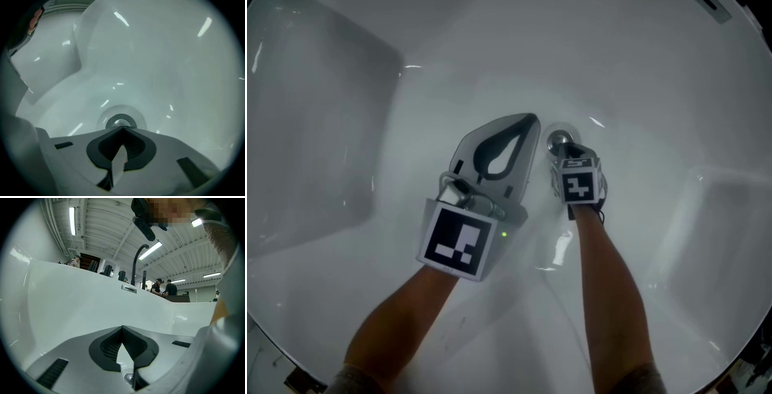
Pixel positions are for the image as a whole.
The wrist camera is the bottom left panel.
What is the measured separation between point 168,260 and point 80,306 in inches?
141.19

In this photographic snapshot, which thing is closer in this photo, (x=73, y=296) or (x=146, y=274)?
(x=73, y=296)

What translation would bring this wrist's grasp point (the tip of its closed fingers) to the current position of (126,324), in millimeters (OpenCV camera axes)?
(12, 113, 203)

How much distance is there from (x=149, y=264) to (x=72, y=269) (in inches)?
139.74

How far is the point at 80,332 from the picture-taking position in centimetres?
21.1

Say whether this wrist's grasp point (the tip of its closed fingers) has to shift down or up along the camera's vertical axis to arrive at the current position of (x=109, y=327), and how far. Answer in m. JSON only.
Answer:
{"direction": "down", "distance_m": 0.109}

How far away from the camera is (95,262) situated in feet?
0.977

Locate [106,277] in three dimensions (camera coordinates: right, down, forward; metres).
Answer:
(-0.086, -0.099, 0.297)

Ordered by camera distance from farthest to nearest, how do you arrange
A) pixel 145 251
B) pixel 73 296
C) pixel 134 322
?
1. pixel 145 251
2. pixel 134 322
3. pixel 73 296

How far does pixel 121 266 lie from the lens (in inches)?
126.23

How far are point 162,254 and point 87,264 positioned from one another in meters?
4.142

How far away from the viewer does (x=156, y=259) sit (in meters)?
2.406

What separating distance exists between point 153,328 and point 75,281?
0.618 m

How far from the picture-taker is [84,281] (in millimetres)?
247

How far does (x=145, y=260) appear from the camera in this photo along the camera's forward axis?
268.8 centimetres

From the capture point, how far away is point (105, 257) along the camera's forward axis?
264.9 centimetres

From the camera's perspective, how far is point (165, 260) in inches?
87.56

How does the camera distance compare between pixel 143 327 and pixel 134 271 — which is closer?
pixel 143 327

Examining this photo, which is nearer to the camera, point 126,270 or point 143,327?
point 143,327

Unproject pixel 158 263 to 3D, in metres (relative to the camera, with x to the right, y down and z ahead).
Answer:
(1.750, -1.603, 2.390)

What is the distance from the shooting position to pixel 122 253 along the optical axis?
2.485 metres

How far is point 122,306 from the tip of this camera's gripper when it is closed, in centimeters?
20.6

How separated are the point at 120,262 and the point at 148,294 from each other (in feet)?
10.800

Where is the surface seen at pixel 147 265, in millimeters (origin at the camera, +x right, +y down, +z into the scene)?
(1217, -1501, 2500)

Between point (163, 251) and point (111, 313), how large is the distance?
3061mm

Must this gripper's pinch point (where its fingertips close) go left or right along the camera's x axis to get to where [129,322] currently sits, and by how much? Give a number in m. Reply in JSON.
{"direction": "right", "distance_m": 0.036}

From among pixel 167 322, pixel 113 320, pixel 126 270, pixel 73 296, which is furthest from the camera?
pixel 126 270
